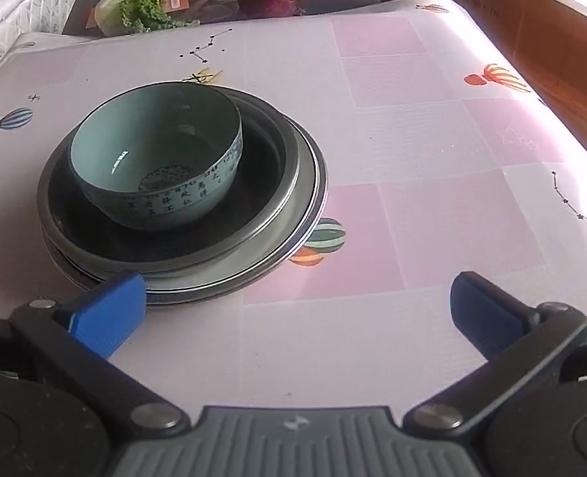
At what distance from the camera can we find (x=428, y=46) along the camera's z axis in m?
0.495

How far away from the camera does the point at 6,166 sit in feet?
1.279

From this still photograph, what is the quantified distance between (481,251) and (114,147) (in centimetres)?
26.4

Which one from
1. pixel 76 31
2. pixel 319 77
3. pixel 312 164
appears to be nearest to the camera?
pixel 312 164

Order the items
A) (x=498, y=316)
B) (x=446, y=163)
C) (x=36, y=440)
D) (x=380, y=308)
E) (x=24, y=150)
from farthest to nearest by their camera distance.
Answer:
(x=24, y=150)
(x=446, y=163)
(x=380, y=308)
(x=498, y=316)
(x=36, y=440)

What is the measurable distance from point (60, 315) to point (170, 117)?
0.873 ft

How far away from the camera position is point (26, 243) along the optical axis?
32.7 centimetres

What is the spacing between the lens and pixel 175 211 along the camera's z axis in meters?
0.272

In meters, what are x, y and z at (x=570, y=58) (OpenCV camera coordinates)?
(0.581, -0.355, 0.825)

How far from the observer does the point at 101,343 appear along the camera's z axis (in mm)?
102

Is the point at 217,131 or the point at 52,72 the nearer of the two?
the point at 217,131

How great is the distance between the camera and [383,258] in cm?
30.9

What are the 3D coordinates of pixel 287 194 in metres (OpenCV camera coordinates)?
(-0.003, -0.025, 0.269)

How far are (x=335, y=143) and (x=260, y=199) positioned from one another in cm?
11.8

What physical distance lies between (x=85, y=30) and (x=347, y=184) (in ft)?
1.969

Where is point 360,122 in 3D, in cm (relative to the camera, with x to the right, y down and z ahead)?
(5.9, -10.1, 40.7)

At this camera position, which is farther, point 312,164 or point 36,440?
point 312,164

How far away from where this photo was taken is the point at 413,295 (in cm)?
28.9

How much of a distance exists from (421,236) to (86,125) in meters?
0.241

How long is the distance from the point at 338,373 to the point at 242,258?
8.3 cm

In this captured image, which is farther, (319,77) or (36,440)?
(319,77)

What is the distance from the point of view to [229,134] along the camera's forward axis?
0.309 meters

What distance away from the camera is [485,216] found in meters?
0.326
